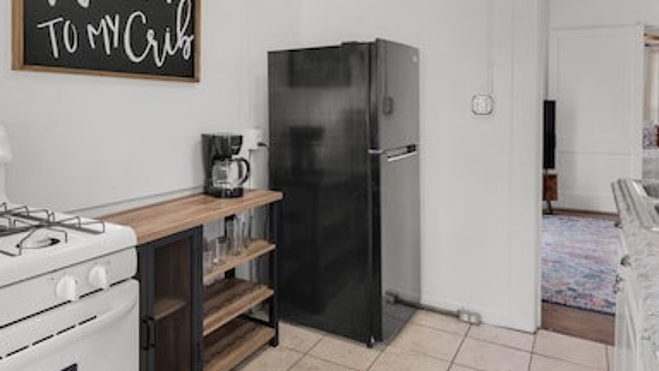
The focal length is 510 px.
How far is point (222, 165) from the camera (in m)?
2.443
